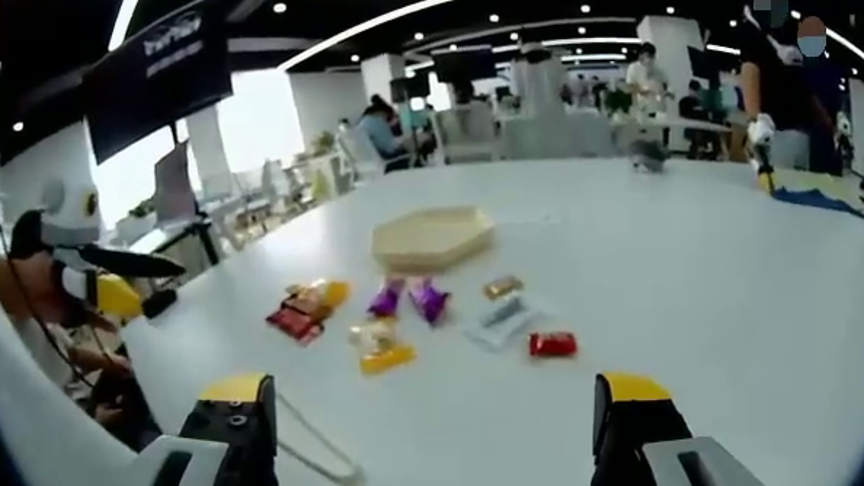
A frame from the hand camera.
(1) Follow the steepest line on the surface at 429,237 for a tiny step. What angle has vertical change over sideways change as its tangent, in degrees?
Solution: 3
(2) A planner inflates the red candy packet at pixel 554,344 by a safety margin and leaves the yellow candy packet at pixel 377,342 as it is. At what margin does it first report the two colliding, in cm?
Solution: 10.8
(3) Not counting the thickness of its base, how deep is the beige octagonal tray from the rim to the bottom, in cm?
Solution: 2.6
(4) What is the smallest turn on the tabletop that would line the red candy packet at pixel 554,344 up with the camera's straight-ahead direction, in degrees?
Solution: 74
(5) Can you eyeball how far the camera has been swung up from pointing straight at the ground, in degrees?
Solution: 67
